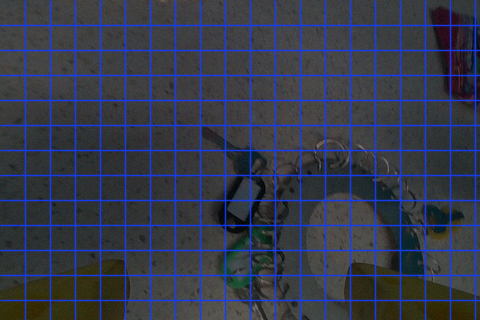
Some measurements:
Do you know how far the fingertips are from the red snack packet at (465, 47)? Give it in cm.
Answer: 39.5 cm
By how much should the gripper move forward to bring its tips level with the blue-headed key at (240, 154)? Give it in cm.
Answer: 13.6 cm
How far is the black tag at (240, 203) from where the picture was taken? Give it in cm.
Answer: 20.9 cm
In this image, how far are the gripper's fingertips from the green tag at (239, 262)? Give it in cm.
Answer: 11.0 cm
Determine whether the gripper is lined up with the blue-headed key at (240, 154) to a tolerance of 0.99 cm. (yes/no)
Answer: no
